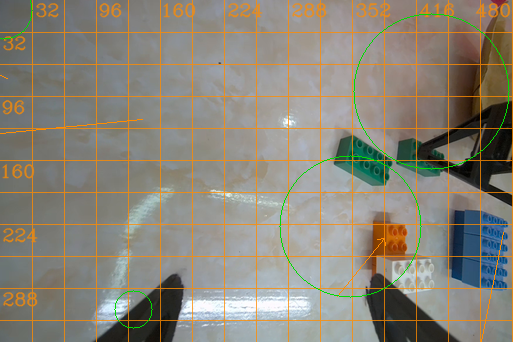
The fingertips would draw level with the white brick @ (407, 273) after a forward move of 7.5 centimeters.
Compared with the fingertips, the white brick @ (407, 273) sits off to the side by 13.5 centimeters to the right.
